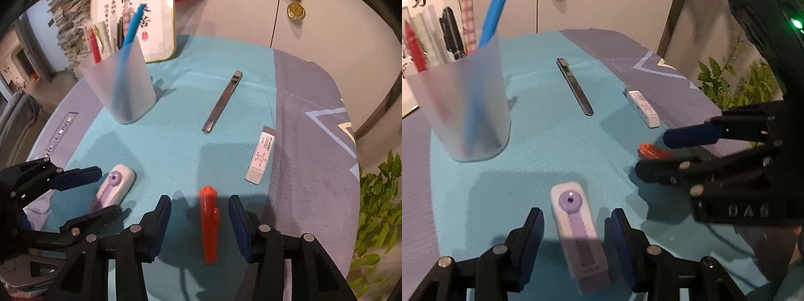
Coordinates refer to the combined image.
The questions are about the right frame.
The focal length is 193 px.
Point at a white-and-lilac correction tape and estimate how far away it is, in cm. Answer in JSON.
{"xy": [577, 236], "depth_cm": 11.4}
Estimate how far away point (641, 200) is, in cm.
14.8
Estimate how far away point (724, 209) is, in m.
0.065
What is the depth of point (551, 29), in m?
0.503
